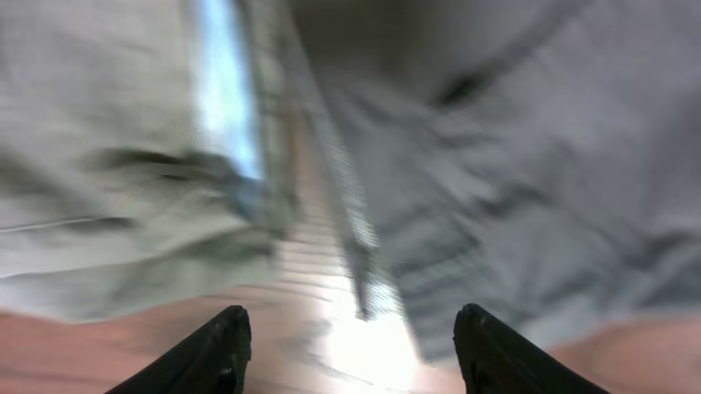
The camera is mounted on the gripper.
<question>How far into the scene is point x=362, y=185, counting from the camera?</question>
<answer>About 22.3 cm</answer>
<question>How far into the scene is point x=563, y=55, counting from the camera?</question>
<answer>About 20.7 cm</answer>
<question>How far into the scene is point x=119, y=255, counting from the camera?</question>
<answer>About 18.7 cm</answer>
